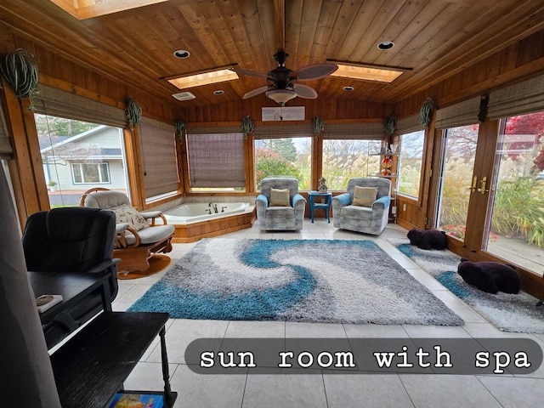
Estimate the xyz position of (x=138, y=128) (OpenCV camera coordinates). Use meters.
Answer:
(-2.11, -1.20, 4.07)

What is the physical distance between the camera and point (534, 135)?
2.48 m

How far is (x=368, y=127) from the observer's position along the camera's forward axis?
534 cm

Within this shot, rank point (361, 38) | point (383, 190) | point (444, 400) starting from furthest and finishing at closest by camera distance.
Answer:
point (383, 190)
point (361, 38)
point (444, 400)

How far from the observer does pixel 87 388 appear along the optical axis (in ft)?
2.92

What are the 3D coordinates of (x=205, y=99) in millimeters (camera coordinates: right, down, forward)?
(-1296, -2039, 4977)

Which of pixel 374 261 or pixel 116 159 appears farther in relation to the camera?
pixel 116 159

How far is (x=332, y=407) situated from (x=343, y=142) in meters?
4.92

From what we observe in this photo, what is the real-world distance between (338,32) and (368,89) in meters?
2.08

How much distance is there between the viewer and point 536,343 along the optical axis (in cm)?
185

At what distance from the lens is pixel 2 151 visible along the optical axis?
2.19 metres

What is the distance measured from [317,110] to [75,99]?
13.4ft

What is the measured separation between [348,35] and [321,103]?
8.52ft

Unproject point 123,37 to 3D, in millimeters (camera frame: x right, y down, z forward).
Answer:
(-1443, -1617, 2492)

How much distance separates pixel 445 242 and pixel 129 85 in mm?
5126

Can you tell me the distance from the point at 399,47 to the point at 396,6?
79 cm

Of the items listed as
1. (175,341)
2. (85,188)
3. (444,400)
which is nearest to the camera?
(444,400)

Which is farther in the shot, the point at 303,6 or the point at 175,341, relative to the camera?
the point at 303,6

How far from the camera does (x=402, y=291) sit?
2533mm

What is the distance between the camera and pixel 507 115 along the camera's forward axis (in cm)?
263

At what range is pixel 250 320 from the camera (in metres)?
2.13

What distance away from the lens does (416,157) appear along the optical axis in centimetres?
460

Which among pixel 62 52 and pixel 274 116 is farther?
pixel 274 116
